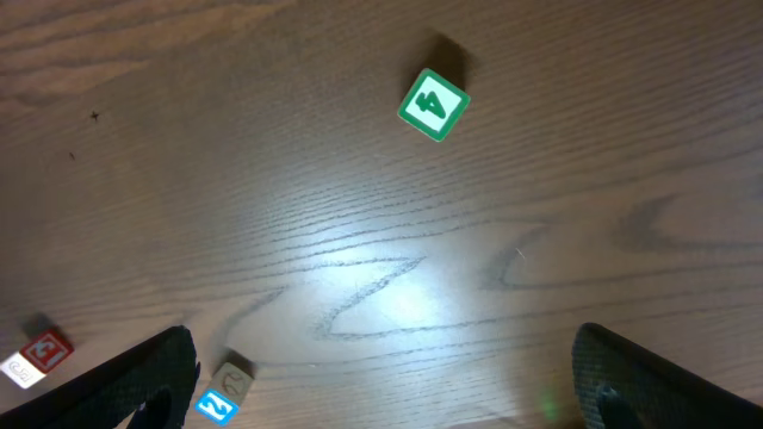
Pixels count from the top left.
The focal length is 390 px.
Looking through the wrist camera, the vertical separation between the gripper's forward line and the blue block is 0.20 m down.
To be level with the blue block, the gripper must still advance 0.15 m.
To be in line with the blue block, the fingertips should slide 0.13 m to the left.
